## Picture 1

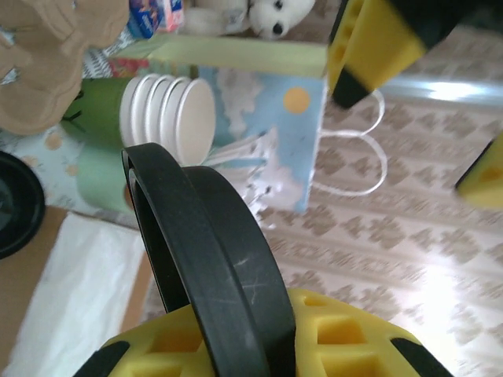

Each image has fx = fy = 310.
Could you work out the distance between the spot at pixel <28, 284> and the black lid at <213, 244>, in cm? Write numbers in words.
Thirty centimetres
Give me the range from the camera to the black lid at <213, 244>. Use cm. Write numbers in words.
Five centimetres
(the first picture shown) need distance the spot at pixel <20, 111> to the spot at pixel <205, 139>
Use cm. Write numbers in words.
Sixteen centimetres
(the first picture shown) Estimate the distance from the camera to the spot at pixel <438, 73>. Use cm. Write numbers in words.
Sixty-eight centimetres
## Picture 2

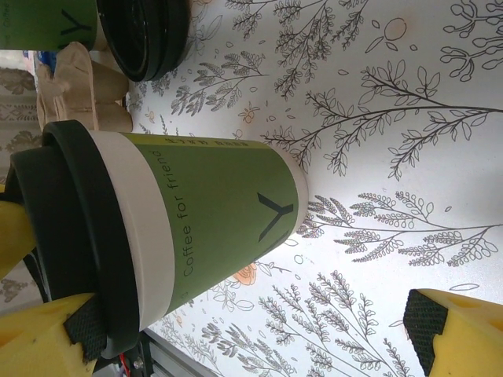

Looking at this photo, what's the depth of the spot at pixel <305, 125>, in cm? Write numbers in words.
Seventeen centimetres
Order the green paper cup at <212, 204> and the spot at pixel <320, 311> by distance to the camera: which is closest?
The green paper cup at <212, 204>
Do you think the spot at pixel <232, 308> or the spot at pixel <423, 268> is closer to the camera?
The spot at pixel <423, 268>
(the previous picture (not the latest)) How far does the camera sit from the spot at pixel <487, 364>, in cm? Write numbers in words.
Fifty-two centimetres
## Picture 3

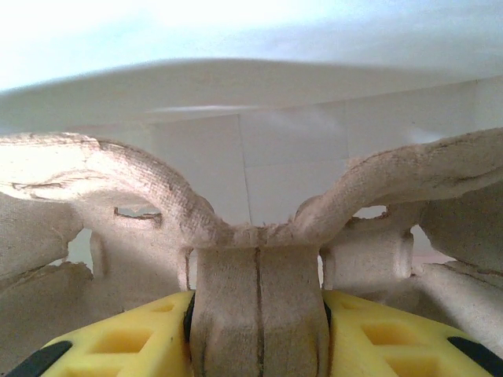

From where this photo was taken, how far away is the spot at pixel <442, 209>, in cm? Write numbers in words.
Ten centimetres
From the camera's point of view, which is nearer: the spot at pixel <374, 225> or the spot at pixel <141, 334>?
The spot at pixel <141, 334>
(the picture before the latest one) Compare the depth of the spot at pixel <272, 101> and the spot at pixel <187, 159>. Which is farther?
The spot at pixel <272, 101>
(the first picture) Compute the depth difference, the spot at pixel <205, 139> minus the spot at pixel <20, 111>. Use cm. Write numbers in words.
Eight centimetres
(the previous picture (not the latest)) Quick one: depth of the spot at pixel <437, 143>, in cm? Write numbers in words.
Twelve centimetres
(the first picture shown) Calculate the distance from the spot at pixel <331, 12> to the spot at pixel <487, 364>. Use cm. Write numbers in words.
Seventy-one centimetres
